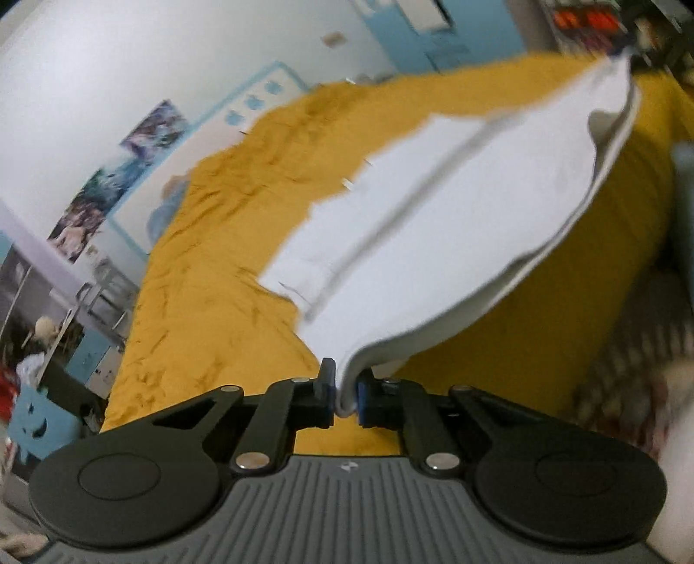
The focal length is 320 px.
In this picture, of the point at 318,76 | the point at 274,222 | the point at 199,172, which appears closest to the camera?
the point at 274,222

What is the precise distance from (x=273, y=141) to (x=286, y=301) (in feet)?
4.01

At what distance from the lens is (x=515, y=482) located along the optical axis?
49 mm

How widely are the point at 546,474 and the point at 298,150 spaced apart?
1246 millimetres

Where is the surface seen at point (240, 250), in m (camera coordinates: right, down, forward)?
(-0.259, -0.093, 0.764)

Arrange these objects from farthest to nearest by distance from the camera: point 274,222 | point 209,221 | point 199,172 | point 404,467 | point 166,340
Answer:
point 199,172 > point 209,221 > point 274,222 > point 166,340 > point 404,467

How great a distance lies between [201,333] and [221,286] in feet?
0.44

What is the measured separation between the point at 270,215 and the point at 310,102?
3.332 feet

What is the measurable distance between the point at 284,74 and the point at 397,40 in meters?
0.87

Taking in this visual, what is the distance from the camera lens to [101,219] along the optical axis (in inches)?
66.97

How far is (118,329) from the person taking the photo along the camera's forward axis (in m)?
1.61

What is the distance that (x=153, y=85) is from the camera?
4.875 feet

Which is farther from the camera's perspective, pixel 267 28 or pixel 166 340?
pixel 267 28

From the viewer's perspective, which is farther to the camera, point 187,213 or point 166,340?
point 187,213

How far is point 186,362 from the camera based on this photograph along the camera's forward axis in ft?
1.72

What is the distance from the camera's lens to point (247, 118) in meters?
1.78

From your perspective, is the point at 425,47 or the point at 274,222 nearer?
the point at 274,222

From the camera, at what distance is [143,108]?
1.53 meters

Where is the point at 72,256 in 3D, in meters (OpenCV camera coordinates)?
(-1.951, -0.226, 1.687)

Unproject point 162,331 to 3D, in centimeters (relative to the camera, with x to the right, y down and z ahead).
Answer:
(-44.9, 10.7, 69.8)

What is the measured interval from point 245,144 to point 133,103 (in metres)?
0.95

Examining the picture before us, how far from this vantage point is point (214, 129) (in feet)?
5.72

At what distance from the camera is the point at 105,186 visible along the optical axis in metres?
1.63
